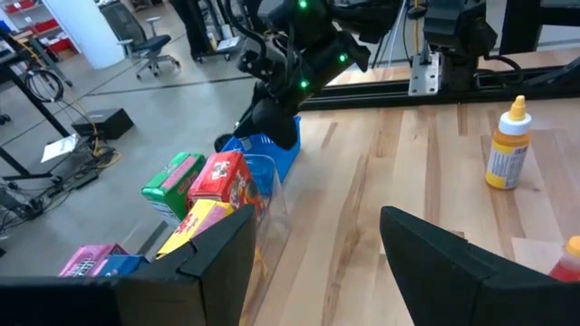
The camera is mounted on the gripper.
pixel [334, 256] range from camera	35.2cm.
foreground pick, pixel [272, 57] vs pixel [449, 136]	Pixel [272, 57].
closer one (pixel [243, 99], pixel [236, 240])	Pixel [236, 240].
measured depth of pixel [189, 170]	35.7cm.
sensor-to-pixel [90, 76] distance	504.4cm.
